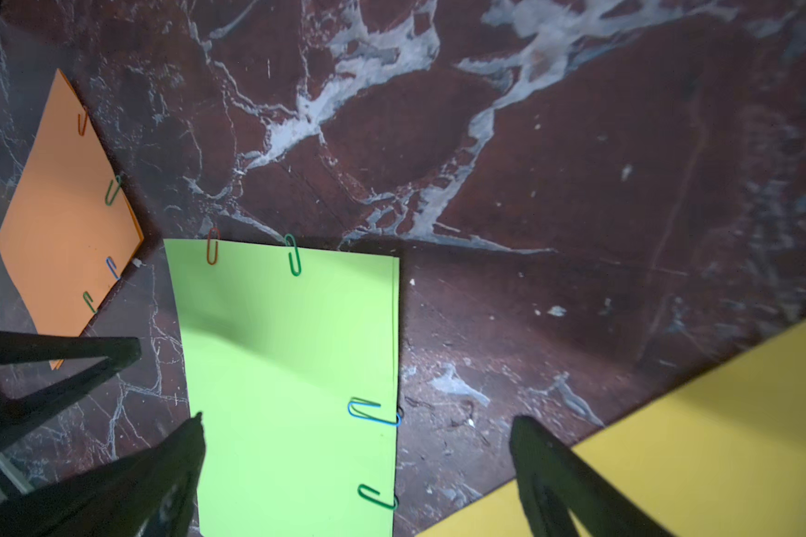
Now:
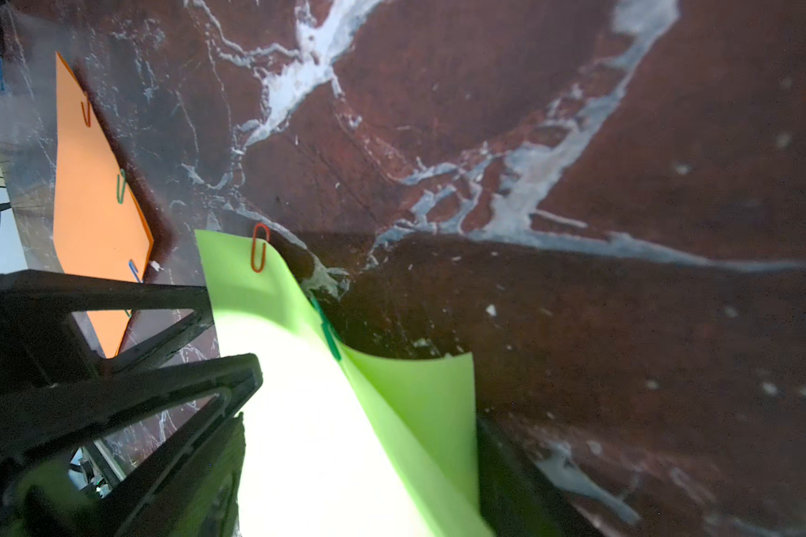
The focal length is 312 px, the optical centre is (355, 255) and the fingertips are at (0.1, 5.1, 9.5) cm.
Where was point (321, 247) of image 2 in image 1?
[301, 244]
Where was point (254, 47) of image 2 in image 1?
[263, 103]
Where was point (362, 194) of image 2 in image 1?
[334, 208]
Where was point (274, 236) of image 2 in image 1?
[263, 236]
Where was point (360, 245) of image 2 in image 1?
[330, 242]
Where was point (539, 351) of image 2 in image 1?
[438, 305]
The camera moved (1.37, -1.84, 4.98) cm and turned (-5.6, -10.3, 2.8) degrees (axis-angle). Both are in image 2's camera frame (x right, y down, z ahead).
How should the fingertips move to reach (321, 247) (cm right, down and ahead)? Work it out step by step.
In image 1: (301, 244)
Lens distortion: small
Without the rotation = (301, 244) rotated by (5.6, 10.3, -2.8) degrees = (356, 215)
Parallax in x = 356 - 321 = 35 px
Pixels from centre = 356 - 355 = 1 px
Depth = (focal length * move right - pixels from centre * move ahead) / parallax = (312 * 1.37 - 1 * 4.98) / 35 = (427.44 - 4.98) / 35 = 422.46 / 35 = 12.1 cm
Right of the camera = (x - centre x) * depth / focal length = (321 - 355) * 12.1 / 312 = -1.3 cm
Down from the camera = (y - centre y) * depth / focal length = (247 - 255) * 12.1 / 312 = -0.3 cm
From the fingertips = (right, down, depth) - fingertips = (-1.3, -0.3, 12.1) - (0.1, 5.1, 9.5) = (-1.4, -5.4, 2.6) cm
If I closed now, would that point be between the fingertips? no
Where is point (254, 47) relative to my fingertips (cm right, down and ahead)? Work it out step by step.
In image 1: (263, 103)
Lens distortion: small
Without the rotation = (263, 103) rotated by (5.6, 10.3, -2.8) degrees = (310, 74)
Parallax in x = 310 - 254 = 56 px
Pixels from centre = 310 - 355 = -45 px
Depth = (focal length * move right - pixels from centre * move ahead) / parallax = (312 * 1.37 - (-45) * 4.98) / 56 = (427.44 - (-224.1)) / 56 = 651.54 / 56 = 11.6 cm
Right of the camera ≈ -3.8 cm
Down from the camera ≈ -7.2 cm
From the fingertips = (right, down, depth) - fingertips = (-3.8, -7.2, 11.6) - (0.1, 5.1, 9.5) = (-3.9, -12.3, 2.1) cm
If I closed now, would that point be between the fingertips? no
